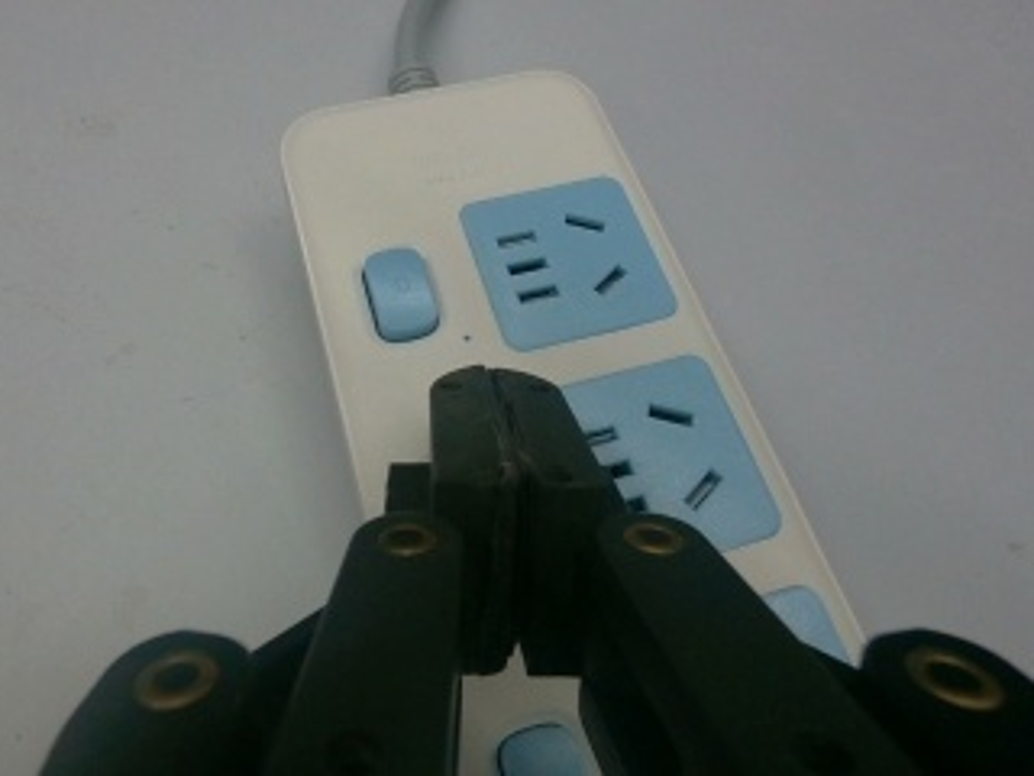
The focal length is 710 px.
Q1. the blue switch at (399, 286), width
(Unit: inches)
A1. 0.5

